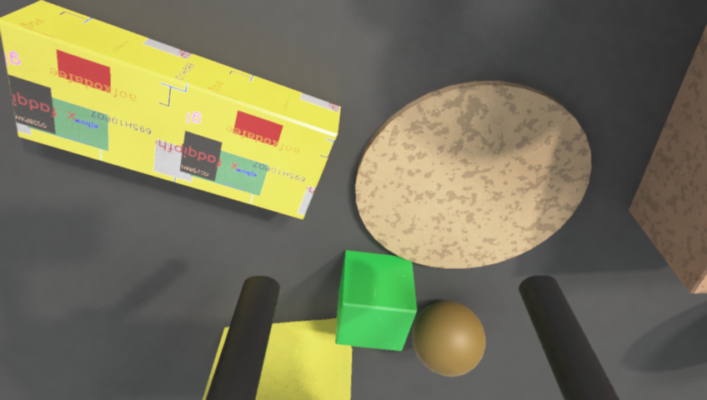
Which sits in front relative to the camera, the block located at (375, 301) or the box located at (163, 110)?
box
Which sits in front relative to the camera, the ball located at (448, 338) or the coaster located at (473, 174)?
coaster
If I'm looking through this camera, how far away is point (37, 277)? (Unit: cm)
23.9
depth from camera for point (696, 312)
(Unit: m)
0.242
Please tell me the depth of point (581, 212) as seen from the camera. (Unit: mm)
195
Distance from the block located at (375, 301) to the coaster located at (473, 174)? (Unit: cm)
7.3
